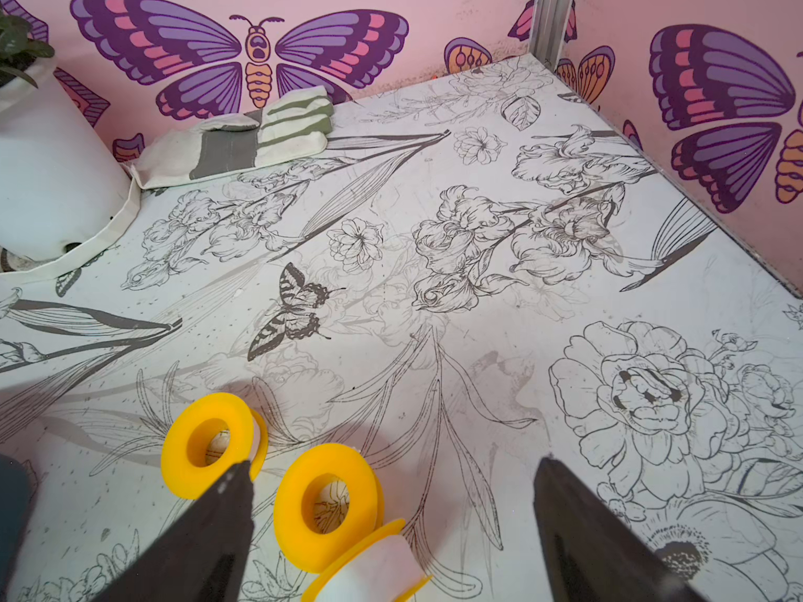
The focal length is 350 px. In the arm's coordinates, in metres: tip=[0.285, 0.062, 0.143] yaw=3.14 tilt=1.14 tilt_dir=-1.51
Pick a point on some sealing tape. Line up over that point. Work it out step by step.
Sealing tape: at (327, 463)
Spot straight below the gripper: (427, 535)
Offset right in the picture: about -0.056 m
Offset up in the picture: about 0.031 m
Picture right, in the arm's axes = (cos(yaw), sin(yaw)) = (cos(3.14), sin(3.14)) = (-1.000, 0.002)
Picture up, in the arm's axes = (-sin(yaw), cos(yaw)) = (-0.002, -1.000)
Move = offset right * picture right + offset up * picture up = -0.056 * (-1.000, 0.002) + 0.031 * (-0.002, -1.000) = (0.056, -0.031) m
Goal = tip + move = (0.285, 0.062) + (0.056, -0.031) = (0.341, 0.031) m
Distance to move = sqrt(0.056^2 + (-0.031)^2) = 0.064 m
Lined up before moving (within 0.02 m)? 0.064 >= 0.02, so no
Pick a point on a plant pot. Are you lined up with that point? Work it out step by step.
Plant pot: at (23, 173)
Spot straight below the gripper: (427, 535)
Offset right in the picture: about -0.334 m
Offset up in the picture: about 0.237 m
Picture right, in the arm's axes = (cos(yaw), sin(yaw)) = (cos(3.14), sin(3.14)) = (-1.000, 0.002)
Picture up, in the arm's axes = (-sin(yaw), cos(yaw)) = (-0.002, -1.000)
Move = offset right * picture right + offset up * picture up = -0.334 * (-1.000, 0.002) + 0.237 * (-0.002, -1.000) = (0.334, -0.238) m
Goal = tip + move = (0.285, 0.062) + (0.334, -0.238) = (0.619, -0.176) m
Distance to move = sqrt(0.334^2 + (-0.238)^2) = 0.410 m
Lined up (within 0.02 m)? 0.410 >= 0.02, so no
